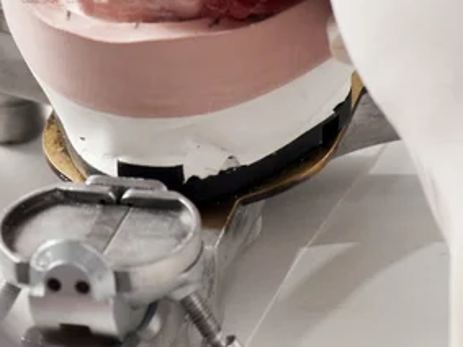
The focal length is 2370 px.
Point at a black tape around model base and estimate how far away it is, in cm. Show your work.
Pixel: (241, 174)
Edges: (87, 174), (346, 128)
Span in the image = sqrt((346 - 87)^2 + (174 - 128)^2) = 263 px
True span: about 5.2 cm
Distance = focal length * true span / span in the image = 2370 * 5.2 / 263 = 46.9 cm
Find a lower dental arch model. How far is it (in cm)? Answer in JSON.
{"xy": [149, 15], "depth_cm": 45.5}
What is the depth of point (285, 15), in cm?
44.9
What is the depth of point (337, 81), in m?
0.466
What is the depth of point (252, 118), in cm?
45.7
